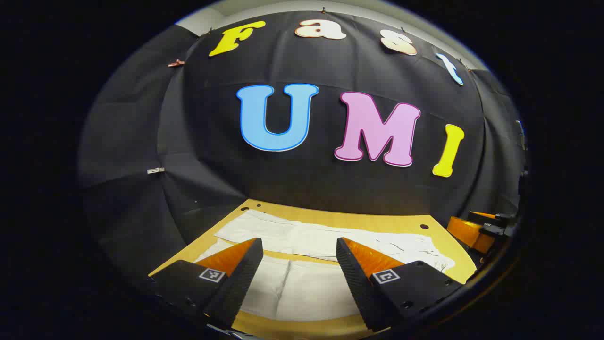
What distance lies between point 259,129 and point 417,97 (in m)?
0.69

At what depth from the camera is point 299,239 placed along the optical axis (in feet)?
1.68

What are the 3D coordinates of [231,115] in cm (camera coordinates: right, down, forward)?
(-30.8, -28.6, 56.9)

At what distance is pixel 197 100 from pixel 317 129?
25.07 inches

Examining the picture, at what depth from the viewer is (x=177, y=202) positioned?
63.1 centimetres

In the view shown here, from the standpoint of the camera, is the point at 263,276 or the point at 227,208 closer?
the point at 263,276

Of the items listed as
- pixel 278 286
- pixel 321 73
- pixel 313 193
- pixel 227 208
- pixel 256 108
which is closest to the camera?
pixel 278 286

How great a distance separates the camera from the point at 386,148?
0.52 metres

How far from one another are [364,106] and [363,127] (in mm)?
94

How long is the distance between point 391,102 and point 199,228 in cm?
122.6

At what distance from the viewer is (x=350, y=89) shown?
0.47 metres

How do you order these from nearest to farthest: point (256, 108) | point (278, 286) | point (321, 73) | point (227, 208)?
point (278, 286)
point (321, 73)
point (256, 108)
point (227, 208)

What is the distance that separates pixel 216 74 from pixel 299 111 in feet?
1.62

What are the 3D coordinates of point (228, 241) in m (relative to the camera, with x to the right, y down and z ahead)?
(-0.270, 0.289, 0.459)

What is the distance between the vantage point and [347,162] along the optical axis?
1.914ft

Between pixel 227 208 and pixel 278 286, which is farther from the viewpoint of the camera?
pixel 227 208

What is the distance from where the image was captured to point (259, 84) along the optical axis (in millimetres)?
504

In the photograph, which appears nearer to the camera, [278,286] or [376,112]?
[278,286]

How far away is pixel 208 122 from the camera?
59.5 cm

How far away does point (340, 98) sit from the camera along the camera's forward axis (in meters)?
0.48

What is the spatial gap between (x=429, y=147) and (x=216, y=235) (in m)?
0.98

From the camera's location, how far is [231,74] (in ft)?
1.61

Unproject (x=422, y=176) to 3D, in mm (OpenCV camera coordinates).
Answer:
(562, 22, 542)
